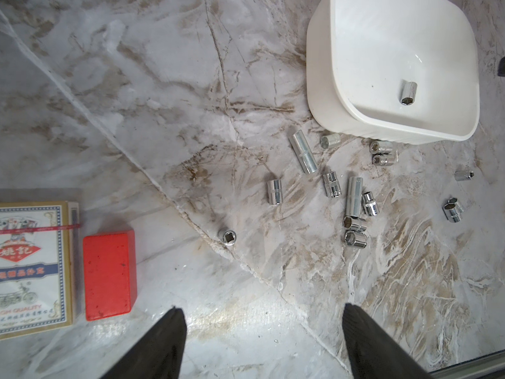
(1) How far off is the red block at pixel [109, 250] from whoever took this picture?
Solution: about 0.159m
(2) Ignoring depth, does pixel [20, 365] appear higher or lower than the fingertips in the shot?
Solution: lower
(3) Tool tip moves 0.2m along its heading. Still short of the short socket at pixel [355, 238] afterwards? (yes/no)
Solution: no
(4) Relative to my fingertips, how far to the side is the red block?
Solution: left 0.117m
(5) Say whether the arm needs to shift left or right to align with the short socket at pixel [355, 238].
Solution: right
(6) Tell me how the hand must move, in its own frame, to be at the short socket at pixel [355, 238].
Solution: right 0.111m, down 0.072m and forward 0.149m
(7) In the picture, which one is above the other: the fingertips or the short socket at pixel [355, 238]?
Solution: the short socket at pixel [355, 238]
